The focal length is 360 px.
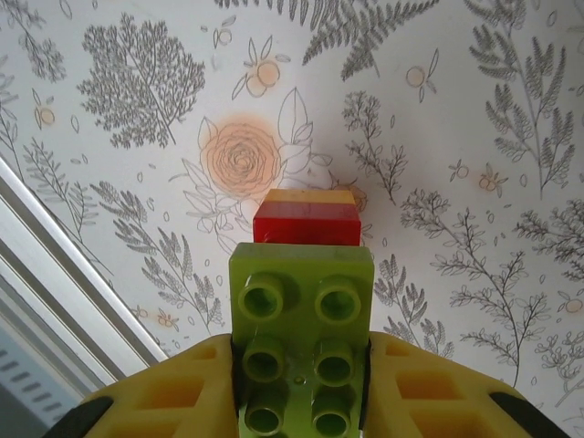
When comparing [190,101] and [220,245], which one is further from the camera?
[220,245]

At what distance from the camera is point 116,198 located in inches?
7.60

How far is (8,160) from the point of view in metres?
0.19

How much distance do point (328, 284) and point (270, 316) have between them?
14mm

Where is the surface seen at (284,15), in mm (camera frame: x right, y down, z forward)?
(-5, -88, 154)

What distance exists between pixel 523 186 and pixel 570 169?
2.2 centimetres

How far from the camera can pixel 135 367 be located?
0.24m

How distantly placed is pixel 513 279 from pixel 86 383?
0.940 ft

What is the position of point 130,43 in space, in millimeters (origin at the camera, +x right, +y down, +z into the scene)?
(-75, -81, 162)

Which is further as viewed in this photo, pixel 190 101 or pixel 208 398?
pixel 190 101

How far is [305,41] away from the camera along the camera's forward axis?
0.16 m

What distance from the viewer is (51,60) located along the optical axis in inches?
6.58

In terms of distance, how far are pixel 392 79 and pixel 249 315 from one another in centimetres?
13.0

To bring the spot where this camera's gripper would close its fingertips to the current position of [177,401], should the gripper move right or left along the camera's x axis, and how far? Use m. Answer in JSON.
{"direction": "left", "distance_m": 0.025}

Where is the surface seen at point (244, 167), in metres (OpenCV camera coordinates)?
(-0.026, -0.026, 0.182)

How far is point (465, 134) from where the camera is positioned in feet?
0.55

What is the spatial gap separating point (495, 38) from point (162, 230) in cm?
18.7

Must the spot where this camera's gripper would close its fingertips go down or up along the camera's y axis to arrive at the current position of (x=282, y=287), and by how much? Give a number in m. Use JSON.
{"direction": "up", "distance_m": 0.020}

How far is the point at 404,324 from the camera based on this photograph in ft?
0.70

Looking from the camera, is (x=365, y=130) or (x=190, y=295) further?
(x=190, y=295)

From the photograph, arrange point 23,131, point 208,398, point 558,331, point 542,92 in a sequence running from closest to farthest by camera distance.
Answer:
point 208,398, point 542,92, point 23,131, point 558,331

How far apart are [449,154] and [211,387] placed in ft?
0.50

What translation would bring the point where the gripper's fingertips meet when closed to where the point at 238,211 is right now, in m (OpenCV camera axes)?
(-0.031, -0.040, 0.098)

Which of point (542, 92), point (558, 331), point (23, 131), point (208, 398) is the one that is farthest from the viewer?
point (558, 331)

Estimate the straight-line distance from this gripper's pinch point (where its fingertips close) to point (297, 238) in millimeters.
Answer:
31

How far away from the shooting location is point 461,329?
0.21 meters

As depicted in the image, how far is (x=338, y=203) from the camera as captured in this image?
11.4 centimetres
